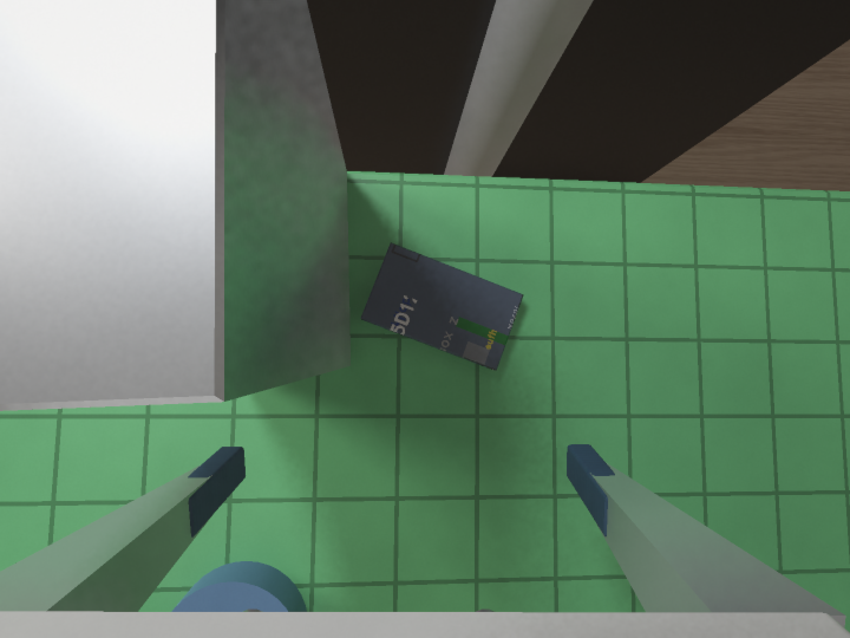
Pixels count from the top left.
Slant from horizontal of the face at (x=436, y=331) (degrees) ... 0°
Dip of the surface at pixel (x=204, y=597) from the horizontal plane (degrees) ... 0°
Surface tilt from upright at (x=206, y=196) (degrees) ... 90°
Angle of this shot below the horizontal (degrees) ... 84°
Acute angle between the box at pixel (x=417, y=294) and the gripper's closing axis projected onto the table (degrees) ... 21°
